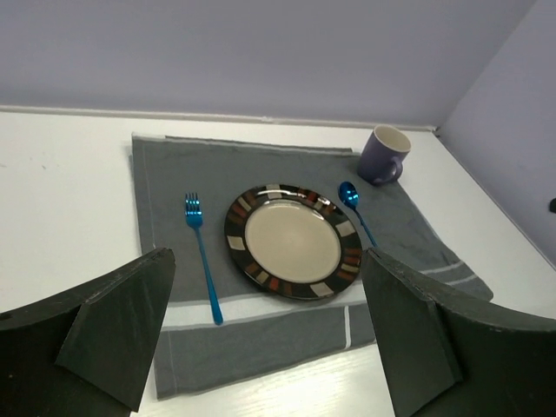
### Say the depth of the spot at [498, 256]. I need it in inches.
approximately 26.2 in

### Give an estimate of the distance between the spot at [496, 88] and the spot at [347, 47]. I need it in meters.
approximately 0.422 m

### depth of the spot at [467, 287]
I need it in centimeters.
approximately 58.5 cm

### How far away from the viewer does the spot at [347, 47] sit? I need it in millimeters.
approximately 699 mm

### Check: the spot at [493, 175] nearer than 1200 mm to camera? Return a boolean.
true

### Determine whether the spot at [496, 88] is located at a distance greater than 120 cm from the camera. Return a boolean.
false

